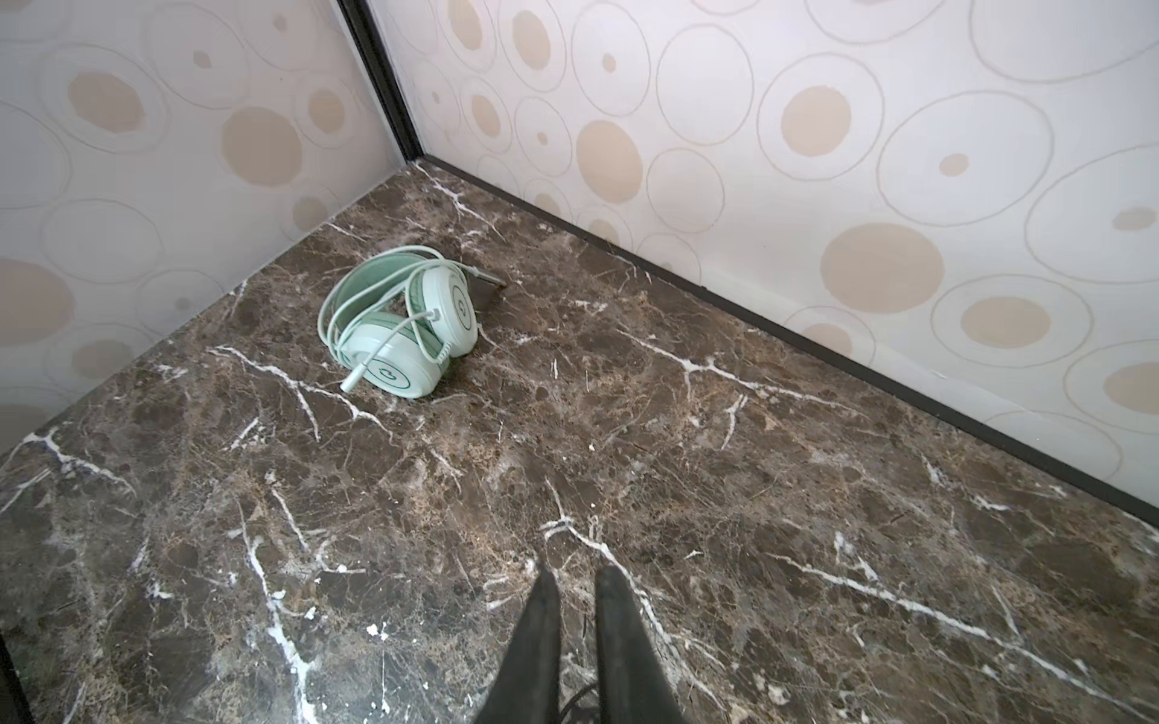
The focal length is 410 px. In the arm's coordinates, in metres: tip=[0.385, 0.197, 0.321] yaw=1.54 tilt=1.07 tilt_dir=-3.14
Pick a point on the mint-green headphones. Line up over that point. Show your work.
Mint-green headphones: pixel (380, 342)
Where the gripper would land: (596, 637)
Error right in the picture ≈ -0.203 m
Error up in the picture ≈ 0.227 m
Picture right, in the arm's axes = (cos(yaw), sin(yaw)) = (cos(1.54), sin(1.54)) = (0.031, 1.000)
Picture up, in the arm's axes = (-sin(yaw), cos(yaw)) = (-1.000, 0.031)
Move = error right * picture right + error up * picture up = -0.203 * (0.031, 1.000) + 0.227 * (-1.000, 0.031) = (-0.233, -0.196) m
New position = tip + move = (0.385, 0.197) + (-0.233, -0.196) = (0.152, 0.001) m
Distance to move = sqrt((-0.233)^2 + (-0.196)^2) = 0.304 m
Lined up to begin with (within 0.02 m)? 0.304 >= 0.02, so no
